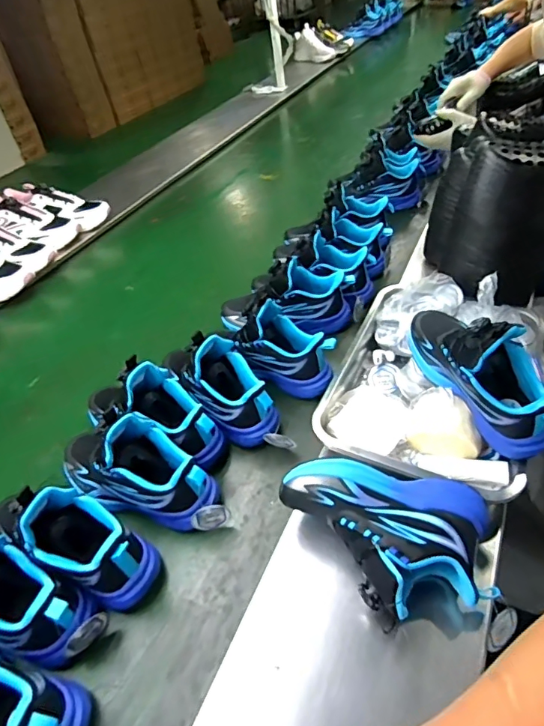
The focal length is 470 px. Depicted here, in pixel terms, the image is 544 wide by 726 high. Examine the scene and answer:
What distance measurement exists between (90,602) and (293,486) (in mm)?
259

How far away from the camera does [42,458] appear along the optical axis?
787 mm

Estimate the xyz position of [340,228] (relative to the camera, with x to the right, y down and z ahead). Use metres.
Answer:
(0.148, -0.287, 0.968)

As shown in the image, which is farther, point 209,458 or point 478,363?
point 209,458

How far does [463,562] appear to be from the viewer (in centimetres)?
47.8

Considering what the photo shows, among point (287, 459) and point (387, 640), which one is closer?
point (387, 640)

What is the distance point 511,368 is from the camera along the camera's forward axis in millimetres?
559

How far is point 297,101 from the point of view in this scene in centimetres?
252.6

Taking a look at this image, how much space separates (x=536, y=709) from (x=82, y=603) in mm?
452

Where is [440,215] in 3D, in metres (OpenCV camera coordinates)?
(0.321, -0.282, 0.854)

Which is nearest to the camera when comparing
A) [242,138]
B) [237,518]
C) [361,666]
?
[361,666]

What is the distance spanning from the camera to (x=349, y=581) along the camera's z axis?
0.564 metres

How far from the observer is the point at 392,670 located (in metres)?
0.478

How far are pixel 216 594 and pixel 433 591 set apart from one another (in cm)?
24.9

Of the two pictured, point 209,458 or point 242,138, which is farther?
point 242,138

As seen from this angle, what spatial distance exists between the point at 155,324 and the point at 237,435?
1.203 feet

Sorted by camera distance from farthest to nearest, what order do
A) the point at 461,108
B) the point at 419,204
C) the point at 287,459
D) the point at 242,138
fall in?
the point at 242,138 → the point at 419,204 → the point at 461,108 → the point at 287,459

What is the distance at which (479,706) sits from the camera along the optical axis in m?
0.282

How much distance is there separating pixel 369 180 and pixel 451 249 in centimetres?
38.9

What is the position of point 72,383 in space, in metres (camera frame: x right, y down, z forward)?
(-0.358, 0.034, 0.861)

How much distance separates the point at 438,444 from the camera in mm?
595

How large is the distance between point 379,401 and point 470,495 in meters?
0.194

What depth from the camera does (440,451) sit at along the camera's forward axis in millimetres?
597
